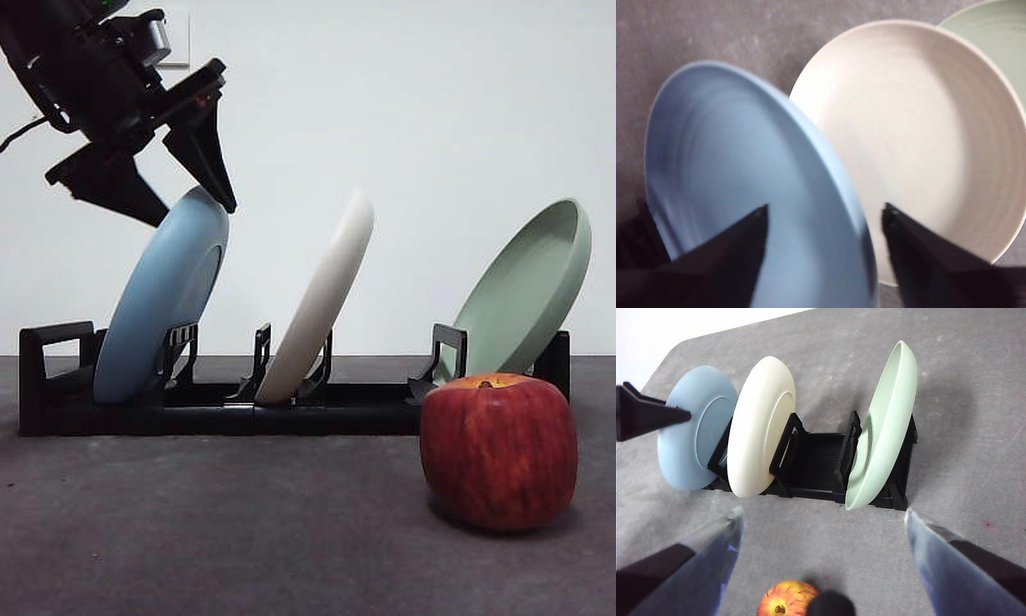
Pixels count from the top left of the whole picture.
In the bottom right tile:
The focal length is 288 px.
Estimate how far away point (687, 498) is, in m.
0.55
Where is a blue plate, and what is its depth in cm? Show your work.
Position in the image: (693, 435)
Opposite edges: (678, 488), (710, 366)
Apparent size = sqrt((710 - 678)^2 + (488 - 366)^2) = 126 px
Physical size ≈ 18.7 cm
Distance from the camera = focal length * physical size / apparent size = 288 * 18.7 / 126 = 42.7 cm
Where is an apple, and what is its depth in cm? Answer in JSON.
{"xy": [786, 601], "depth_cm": 30.5}
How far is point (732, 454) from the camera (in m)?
0.32
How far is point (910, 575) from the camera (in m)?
0.33
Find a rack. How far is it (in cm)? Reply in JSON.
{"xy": [821, 462], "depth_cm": 46.5}
